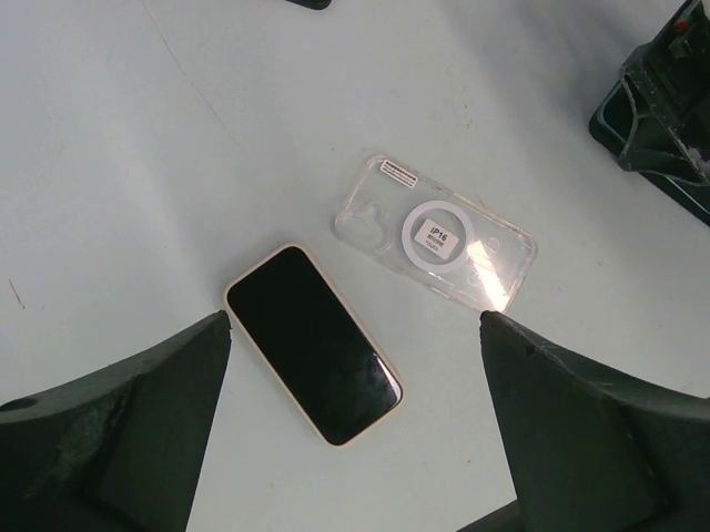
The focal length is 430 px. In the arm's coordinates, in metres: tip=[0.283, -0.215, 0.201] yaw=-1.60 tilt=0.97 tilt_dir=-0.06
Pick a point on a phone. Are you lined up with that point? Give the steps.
Phone: at (284, 304)
Where the gripper would land if lowered vertically: (347, 313)
Error right in the image ~ -0.047 m
Error up in the image ~ 0.008 m
Image right, in the arm's axes = (cos(yaw), sin(yaw)) = (cos(-1.60), sin(-1.60)) = (-0.029, -1.000)
Image up, in the arm's axes = (-sin(yaw), cos(yaw)) = (1.000, -0.029)
Move = error right * image right + error up * image up = -0.047 * (-0.029, -1.000) + 0.008 * (1.000, -0.029) = (0.009, 0.047) m
Goal = tip + move = (0.283, -0.215) + (0.009, 0.047) = (0.292, -0.168) m
Length of the move = sqrt(0.009**2 + 0.047**2) = 0.048 m
Lined up (within 0.02 m)? 0.048 >= 0.02, so no
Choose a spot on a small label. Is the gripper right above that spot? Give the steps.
Small label: at (437, 238)
Where the gripper would land if lowered vertically: (347, 313)
Error right in the image ~ 0.070 m
Error up in the image ~ 0.057 m
Image right, in the arm's axes = (cos(yaw), sin(yaw)) = (cos(-1.60), sin(-1.60)) = (-0.029, -1.000)
Image up, in the arm's axes = (-sin(yaw), cos(yaw)) = (1.000, -0.029)
Move = error right * image right + error up * image up = 0.070 * (-0.029, -1.000) + 0.057 * (1.000, -0.029) = (0.055, -0.072) m
Goal = tip + move = (0.283, -0.215) + (0.055, -0.072) = (0.338, -0.287) m
Length of the move = sqrt(0.055**2 + (-0.072)**2) = 0.091 m
Lined up (within 0.02 m)? 0.091 >= 0.02, so no
